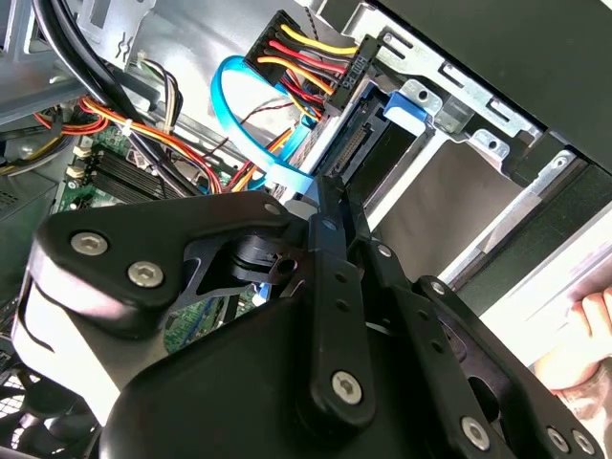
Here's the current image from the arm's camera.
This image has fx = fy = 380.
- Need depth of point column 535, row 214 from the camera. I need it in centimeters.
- 15.0 centimeters
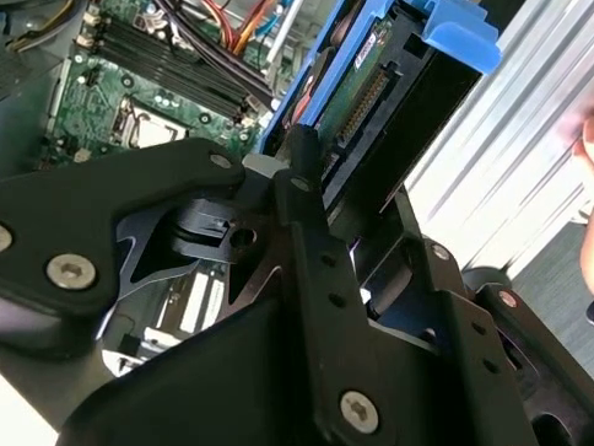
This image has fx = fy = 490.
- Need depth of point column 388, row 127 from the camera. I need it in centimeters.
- 12.4 centimeters
